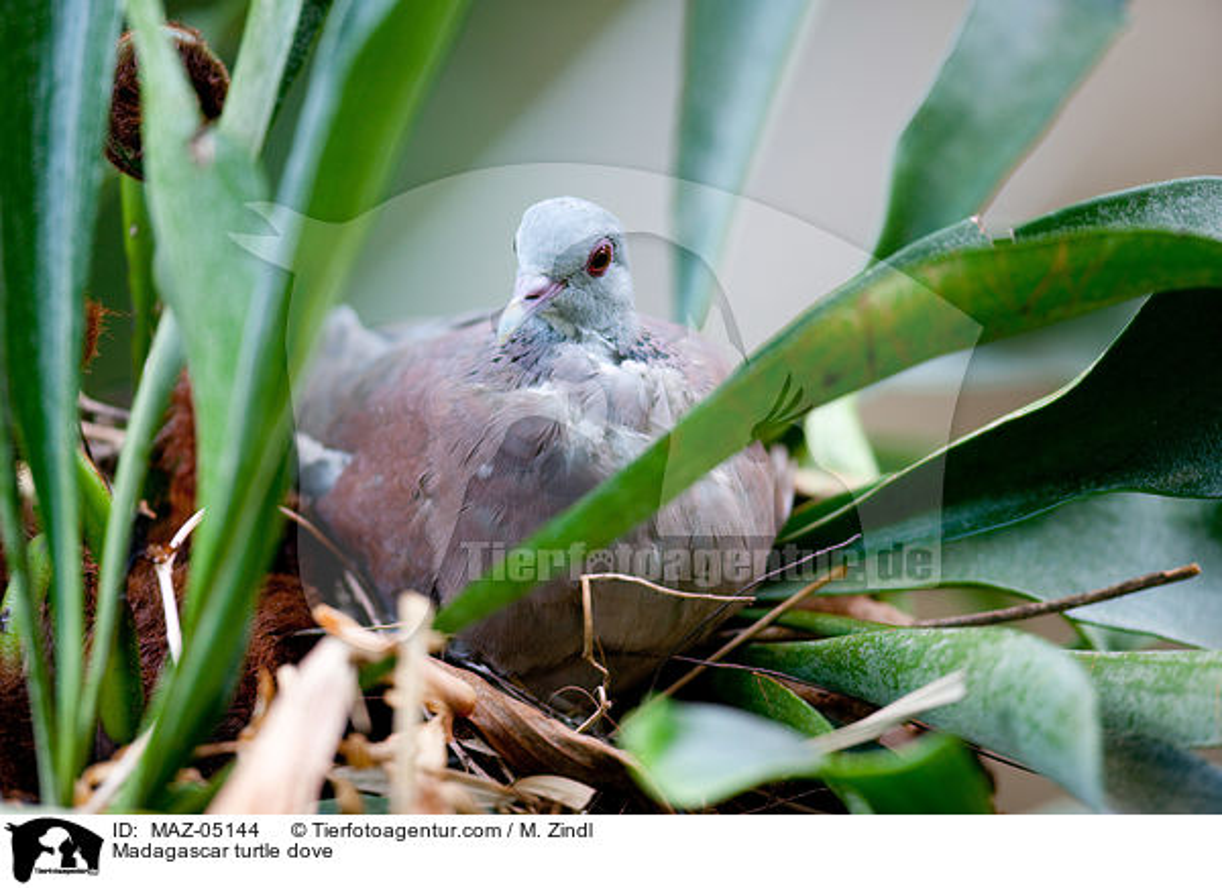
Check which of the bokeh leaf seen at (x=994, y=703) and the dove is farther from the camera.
The dove sits farther back.
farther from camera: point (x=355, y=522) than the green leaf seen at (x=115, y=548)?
yes
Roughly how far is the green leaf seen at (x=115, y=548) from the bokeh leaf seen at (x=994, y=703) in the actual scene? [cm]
About 22.3cm, straight-line.
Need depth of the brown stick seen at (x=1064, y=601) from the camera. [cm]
That's 40.5cm.
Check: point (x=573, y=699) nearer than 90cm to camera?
yes
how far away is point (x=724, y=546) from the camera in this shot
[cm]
It's 46.2cm away.
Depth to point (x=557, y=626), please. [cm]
45.2cm, roughly.
